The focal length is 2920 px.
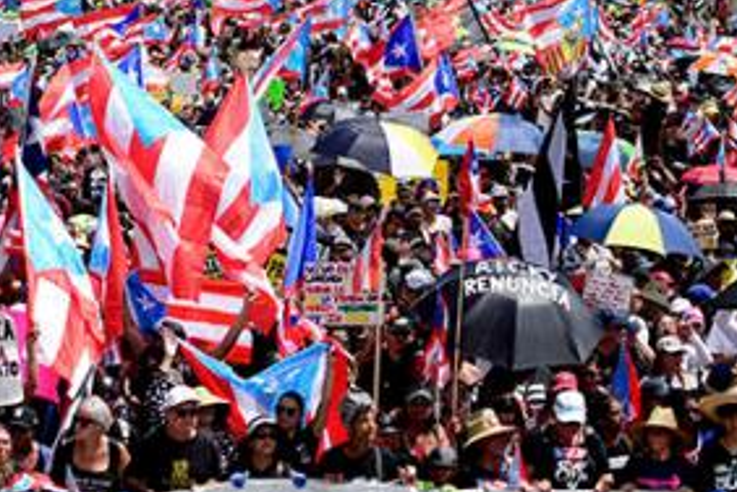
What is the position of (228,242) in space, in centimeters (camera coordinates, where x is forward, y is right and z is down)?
(1508, -72, -2)

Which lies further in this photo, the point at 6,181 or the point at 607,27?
the point at 607,27

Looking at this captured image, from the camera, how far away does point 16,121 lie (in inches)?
1036

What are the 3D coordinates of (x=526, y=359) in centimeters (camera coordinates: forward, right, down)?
(1384, 74, 54)

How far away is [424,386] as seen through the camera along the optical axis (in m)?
14.8

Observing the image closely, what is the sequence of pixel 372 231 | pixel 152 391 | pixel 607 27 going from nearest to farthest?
pixel 152 391, pixel 372 231, pixel 607 27

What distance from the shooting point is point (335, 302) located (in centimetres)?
1457

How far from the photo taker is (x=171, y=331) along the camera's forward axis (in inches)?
565

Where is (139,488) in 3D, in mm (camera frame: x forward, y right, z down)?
(11726, -919, 973)

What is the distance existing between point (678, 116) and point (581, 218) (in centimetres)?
1038

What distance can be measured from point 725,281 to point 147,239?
449 centimetres

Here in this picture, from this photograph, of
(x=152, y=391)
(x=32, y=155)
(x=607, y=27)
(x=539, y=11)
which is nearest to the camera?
(x=152, y=391)

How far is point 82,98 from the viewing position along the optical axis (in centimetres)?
2376

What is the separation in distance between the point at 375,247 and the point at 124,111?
161 centimetres

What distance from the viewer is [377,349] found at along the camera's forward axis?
45.4ft

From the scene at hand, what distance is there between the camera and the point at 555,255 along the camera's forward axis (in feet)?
58.9

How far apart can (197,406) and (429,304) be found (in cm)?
389

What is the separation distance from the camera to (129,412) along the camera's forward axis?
13838mm

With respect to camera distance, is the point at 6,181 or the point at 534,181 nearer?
the point at 534,181

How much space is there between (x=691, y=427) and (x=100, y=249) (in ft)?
13.6

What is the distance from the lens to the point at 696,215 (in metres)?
23.9

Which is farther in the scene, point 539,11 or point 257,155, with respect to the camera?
point 539,11

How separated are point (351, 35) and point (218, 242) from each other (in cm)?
2243
